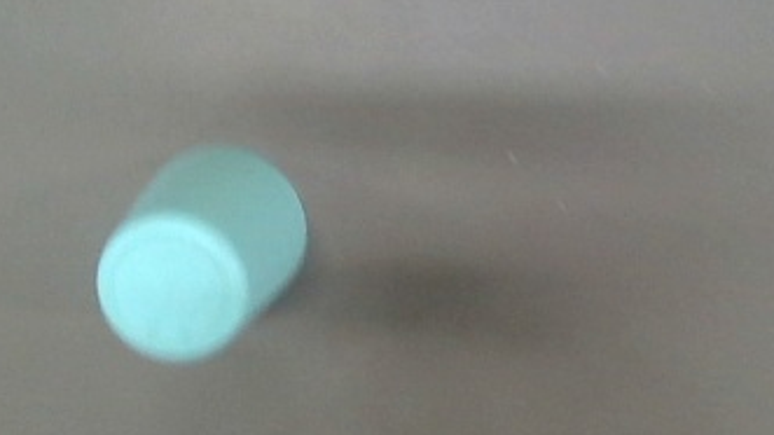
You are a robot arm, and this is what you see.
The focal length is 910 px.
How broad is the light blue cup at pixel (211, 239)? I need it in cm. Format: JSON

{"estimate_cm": 6.5}

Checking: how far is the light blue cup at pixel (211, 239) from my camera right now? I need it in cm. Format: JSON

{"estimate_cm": 32.2}

